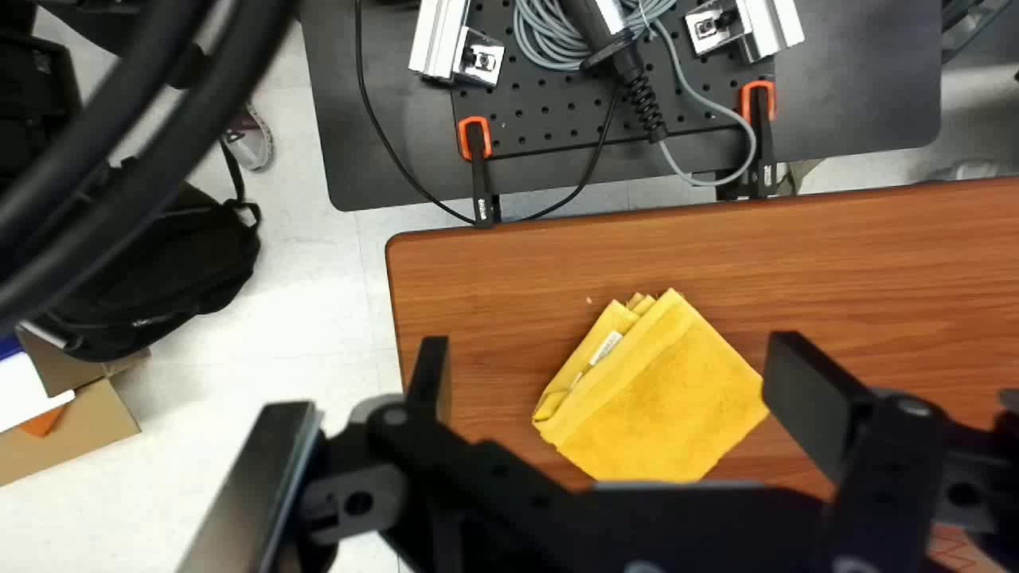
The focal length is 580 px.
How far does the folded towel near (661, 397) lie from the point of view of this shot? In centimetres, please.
approx. 56.7 cm
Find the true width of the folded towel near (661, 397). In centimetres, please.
approx. 18.8 cm
